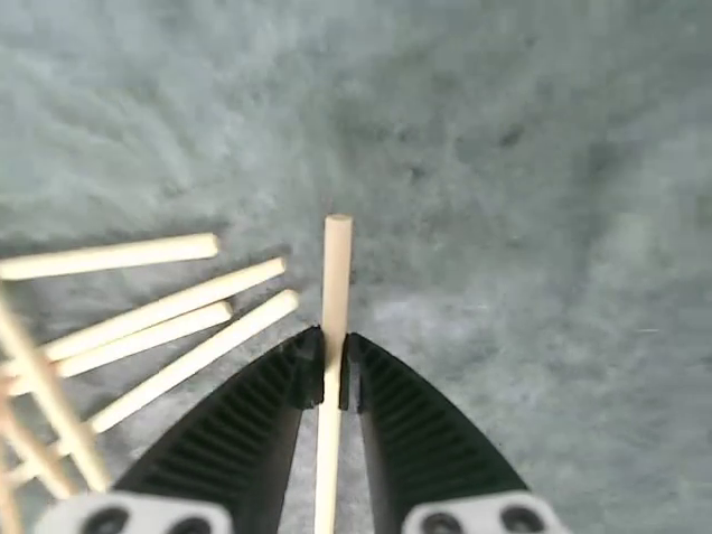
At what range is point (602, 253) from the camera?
12.2 centimetres

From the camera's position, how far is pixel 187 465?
86 millimetres

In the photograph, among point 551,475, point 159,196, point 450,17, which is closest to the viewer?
point 450,17

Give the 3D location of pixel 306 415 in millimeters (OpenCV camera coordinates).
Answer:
(-14, 43, 146)

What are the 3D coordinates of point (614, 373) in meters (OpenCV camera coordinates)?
(0.069, 0.028, 0.134)

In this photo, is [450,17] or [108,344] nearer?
[450,17]

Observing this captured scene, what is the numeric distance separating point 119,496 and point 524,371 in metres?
0.102

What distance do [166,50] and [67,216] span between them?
50mm

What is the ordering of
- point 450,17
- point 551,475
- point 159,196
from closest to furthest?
point 450,17
point 159,196
point 551,475

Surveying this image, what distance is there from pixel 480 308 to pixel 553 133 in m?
0.046

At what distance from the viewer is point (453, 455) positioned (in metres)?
0.091

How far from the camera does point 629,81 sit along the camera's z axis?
107 mm

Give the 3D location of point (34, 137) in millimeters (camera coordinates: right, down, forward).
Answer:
(-77, -31, 123)

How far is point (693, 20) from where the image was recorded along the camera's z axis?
0.331 feet

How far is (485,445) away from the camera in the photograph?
92mm

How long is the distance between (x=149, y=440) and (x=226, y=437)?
0.079 meters

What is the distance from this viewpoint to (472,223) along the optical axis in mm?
123

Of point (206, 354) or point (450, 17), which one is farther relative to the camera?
point (206, 354)

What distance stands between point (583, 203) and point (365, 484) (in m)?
0.104

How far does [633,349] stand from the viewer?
0.131m

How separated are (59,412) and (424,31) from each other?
14.1 centimetres

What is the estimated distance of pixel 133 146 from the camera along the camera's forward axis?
12.2 centimetres

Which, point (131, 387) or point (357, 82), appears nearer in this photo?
point (357, 82)
